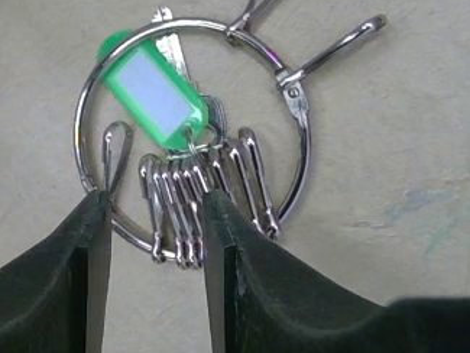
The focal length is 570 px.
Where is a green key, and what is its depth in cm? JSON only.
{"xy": [165, 104], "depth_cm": 19.7}
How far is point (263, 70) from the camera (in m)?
0.190
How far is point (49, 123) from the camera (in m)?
0.215
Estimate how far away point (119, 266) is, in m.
0.211
